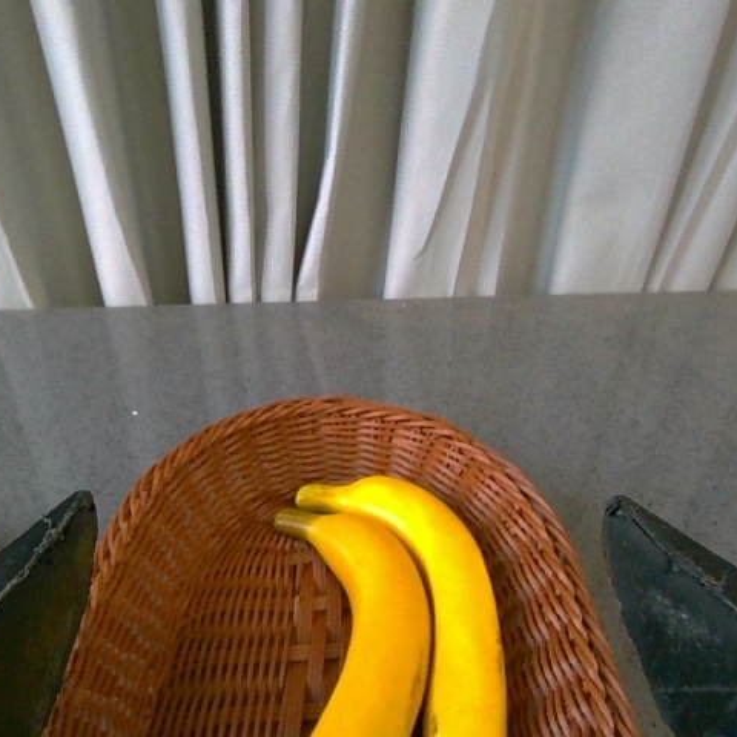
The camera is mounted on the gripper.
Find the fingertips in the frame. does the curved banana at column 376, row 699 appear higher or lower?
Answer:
Lower
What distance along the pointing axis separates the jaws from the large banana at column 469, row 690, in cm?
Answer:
7.9 cm
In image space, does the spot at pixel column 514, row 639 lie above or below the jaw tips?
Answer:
Below
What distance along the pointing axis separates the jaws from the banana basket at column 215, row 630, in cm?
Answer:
14.0 cm
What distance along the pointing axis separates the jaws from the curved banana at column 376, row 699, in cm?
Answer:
7.3 cm
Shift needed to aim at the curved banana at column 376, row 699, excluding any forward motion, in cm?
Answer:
Right: 2.3 cm, down: 16.8 cm
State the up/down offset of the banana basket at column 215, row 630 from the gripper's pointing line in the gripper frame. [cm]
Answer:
Down: 21.4 cm
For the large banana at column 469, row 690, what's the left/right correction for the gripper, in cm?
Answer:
Right: 6.3 cm
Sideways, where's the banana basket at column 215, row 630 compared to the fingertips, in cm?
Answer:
Left: 5.4 cm
